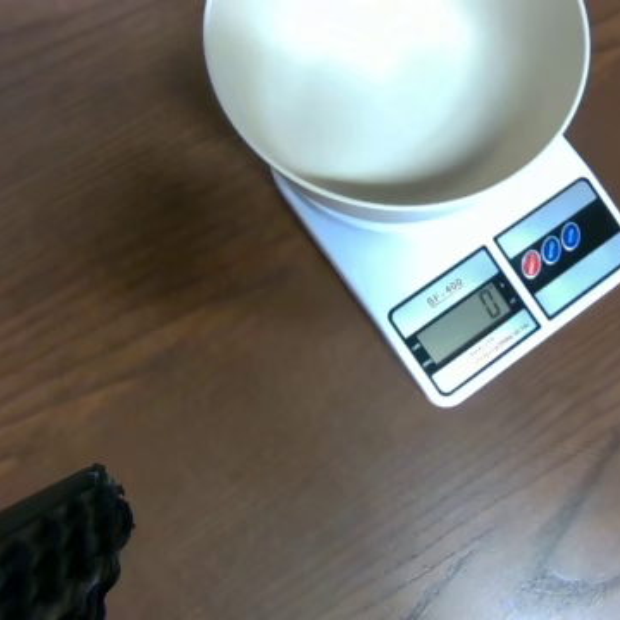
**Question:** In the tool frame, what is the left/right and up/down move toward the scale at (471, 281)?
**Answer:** It's 4.5 centimeters to the right and 4.8 centimeters down.

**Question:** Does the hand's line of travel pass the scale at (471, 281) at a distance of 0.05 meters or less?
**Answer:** No.

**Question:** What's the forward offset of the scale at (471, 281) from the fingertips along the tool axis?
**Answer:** 21.2 centimeters in the pointing direction.

